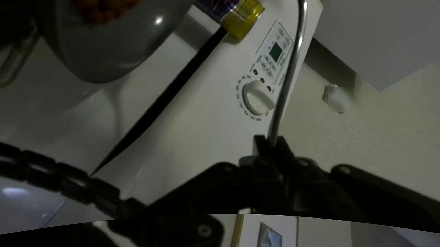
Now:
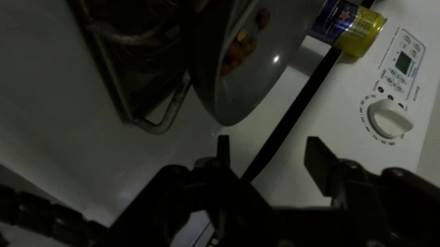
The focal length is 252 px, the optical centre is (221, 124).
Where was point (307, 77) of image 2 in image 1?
[195, 51]
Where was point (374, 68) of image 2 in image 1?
[252, 52]
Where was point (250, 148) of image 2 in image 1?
[128, 116]
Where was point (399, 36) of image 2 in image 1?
[275, 28]
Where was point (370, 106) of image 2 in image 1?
[245, 85]
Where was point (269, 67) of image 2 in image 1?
[151, 28]
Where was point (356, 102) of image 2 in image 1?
[234, 80]
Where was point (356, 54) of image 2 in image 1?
[239, 35]
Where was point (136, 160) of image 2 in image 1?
out of view
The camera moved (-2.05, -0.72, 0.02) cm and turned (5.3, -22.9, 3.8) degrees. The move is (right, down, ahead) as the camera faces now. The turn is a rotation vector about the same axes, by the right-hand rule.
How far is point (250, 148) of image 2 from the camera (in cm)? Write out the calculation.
Same point in image 1: (128, 116)
Lens distortion: small
Corrected for the turn = (128, 116) rotated by (-5.3, 22.9, -3.8) degrees = (233, 142)
Disparity in x = 233 - 250 = -17 px
Pixels from centre = 233 - 221 = 12 px
Depth = (focal length × move right - pixels from centre × move ahead) / disparity = (252 × (-2.05) - 12 × 0.02) / (-17) = (-516.6 - 0.24) / (-17) = -516.84 / (-17) = 30.4 cm
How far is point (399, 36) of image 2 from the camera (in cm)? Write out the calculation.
Same point in image 1: (275, 28)
Lens distortion: small
Corrected for the turn = (275, 28) rotated by (-5.3, 22.9, -3.8) degrees = (386, 32)
Disparity in x = 386 - 399 = -13 px
Pixels from centre = 386 - 221 = 165 px
Depth = (focal length × move right - pixels from centre × move ahead) / disparity = (252 × (-2.05) - 165 × 0.02) / (-13) = (-516.6 - 3.3) / (-13) = -519.9 / (-13) = 40.0 cm
